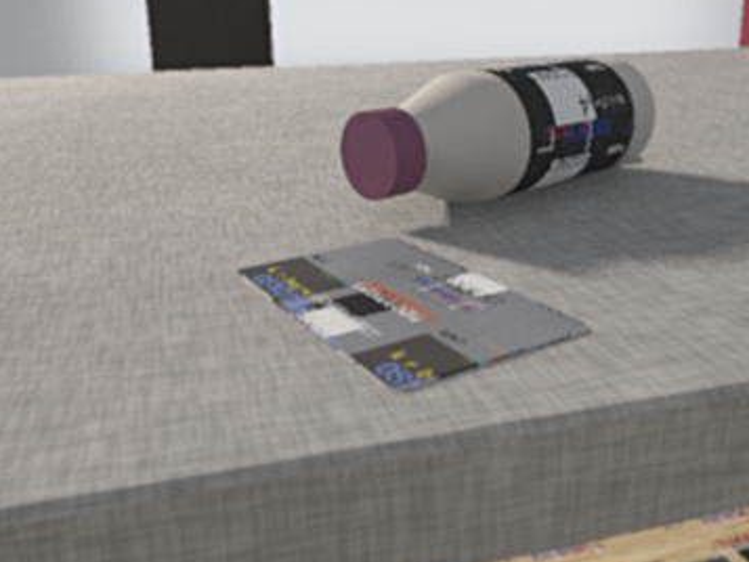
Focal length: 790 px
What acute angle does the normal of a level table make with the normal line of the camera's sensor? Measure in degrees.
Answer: 70
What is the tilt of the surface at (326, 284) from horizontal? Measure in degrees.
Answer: 0
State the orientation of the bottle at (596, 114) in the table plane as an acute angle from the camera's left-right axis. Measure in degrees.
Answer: 39
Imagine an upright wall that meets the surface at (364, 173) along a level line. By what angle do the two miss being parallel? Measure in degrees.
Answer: 0
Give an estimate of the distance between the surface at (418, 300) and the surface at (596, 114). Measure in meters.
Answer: 0.138
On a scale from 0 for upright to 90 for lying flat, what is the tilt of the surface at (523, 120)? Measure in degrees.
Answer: 21
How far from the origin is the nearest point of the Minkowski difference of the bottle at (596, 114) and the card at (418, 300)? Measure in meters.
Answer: 0.015
